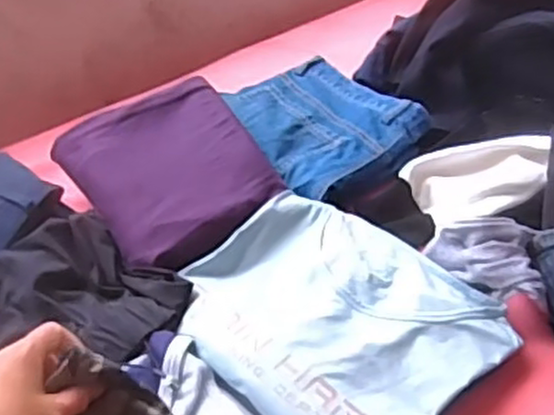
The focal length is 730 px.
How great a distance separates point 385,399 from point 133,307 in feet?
0.80

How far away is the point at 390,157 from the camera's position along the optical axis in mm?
877

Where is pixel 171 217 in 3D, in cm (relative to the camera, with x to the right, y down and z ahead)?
(-10.6, 1.0, 74.2)

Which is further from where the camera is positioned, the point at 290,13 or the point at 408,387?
the point at 290,13

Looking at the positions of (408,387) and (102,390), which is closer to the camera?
(102,390)

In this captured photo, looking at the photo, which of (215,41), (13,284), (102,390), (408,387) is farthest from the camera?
(215,41)

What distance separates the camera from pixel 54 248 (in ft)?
2.37

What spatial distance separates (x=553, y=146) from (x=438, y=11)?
28.1 cm

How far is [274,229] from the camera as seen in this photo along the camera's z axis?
75.7cm

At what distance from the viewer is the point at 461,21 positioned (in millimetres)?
938

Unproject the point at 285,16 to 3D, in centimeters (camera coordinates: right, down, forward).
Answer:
(1.7, -36.8, 140.8)

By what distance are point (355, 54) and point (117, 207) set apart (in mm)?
596

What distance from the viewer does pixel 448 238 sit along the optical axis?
0.75 meters

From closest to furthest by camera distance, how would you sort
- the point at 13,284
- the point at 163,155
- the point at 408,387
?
the point at 408,387, the point at 13,284, the point at 163,155

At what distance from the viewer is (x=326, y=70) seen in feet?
3.29

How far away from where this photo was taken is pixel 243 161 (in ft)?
2.60

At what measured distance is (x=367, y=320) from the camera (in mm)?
667

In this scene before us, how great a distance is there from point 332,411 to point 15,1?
73.1 centimetres

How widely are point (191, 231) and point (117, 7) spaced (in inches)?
21.24

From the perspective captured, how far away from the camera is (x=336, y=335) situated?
2.144 feet

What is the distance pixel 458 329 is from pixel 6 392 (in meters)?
0.40

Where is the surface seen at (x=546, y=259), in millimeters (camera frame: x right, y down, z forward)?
(271, 52, 729)

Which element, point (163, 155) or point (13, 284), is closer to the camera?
point (13, 284)
